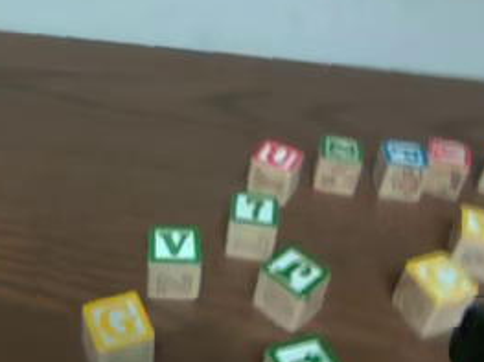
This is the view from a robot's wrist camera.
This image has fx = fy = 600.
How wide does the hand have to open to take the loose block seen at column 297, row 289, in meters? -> 0.041 m or so.
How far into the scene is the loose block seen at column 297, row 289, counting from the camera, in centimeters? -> Depth: 32.4 cm.
